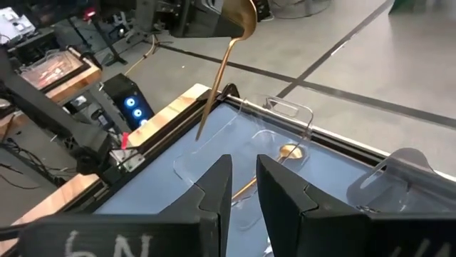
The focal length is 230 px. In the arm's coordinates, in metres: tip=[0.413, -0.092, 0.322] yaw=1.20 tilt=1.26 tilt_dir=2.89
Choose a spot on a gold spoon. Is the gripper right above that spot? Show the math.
Gold spoon: at (235, 14)
Going straight down, the gripper lands: below the picture
Error right in the picture ≈ 0.004 m
Error up in the picture ≈ 0.230 m
Picture right, in the arm's axes = (cos(yaw), sin(yaw)) = (cos(1.20), sin(1.20)) = (0.362, 0.932)
Picture up, in the arm's axes = (-sin(yaw), cos(yaw)) = (-0.932, 0.362)
Move = error right × picture right + error up × picture up = 0.004 × (0.362, 0.932) + 0.230 × (-0.932, 0.362) = (-0.213, 0.087) m
Goal = tip + move = (0.413, -0.092) + (-0.213, 0.087) = (0.200, -0.005) m
Distance to move = √((-0.213)² + 0.087²) = 0.230 m
Lined up (within 0.02 m)? 0.230 ≥ 0.02, so no
